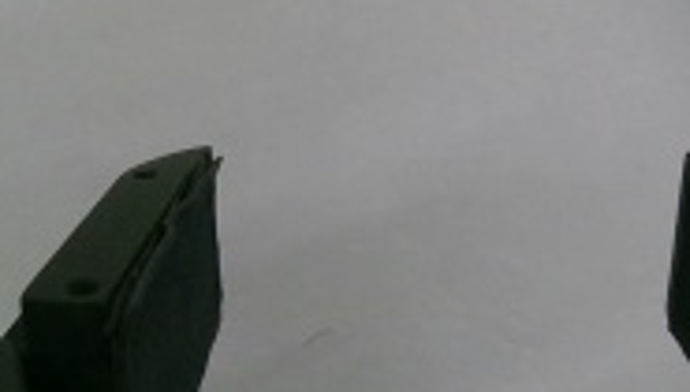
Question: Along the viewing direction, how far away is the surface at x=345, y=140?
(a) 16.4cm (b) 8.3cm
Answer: a

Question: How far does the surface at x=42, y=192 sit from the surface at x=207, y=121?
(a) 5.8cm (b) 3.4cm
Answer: b

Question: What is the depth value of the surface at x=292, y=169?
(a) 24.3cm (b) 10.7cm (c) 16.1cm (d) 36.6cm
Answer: c

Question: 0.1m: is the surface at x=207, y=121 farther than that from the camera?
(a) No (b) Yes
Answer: b

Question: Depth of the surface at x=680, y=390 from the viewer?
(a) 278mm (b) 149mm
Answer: b

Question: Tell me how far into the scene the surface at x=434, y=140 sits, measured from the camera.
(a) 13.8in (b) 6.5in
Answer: b

